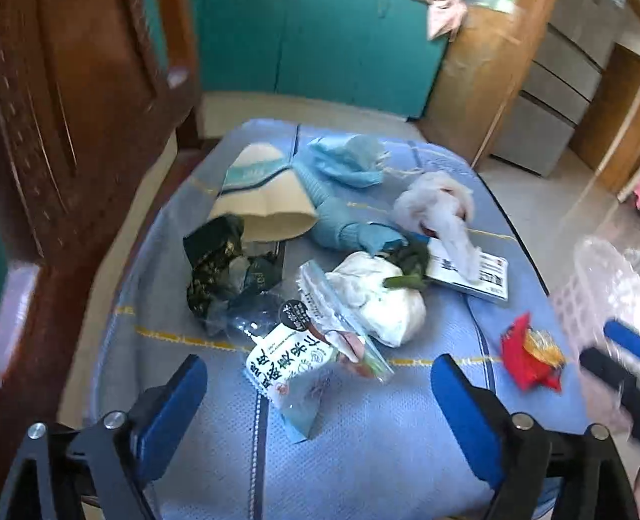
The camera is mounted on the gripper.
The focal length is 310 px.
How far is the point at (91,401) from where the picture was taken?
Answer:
Roughly 12.4 centimetres.
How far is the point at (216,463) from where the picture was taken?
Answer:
Roughly 13.8 centimetres.
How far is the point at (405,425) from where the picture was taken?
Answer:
Roughly 16.9 centimetres.
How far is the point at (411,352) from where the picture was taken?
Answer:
Roughly 20.5 centimetres.
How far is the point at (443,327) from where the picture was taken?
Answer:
Roughly 22.2 centimetres.
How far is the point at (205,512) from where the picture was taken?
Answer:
Roughly 11.7 centimetres.
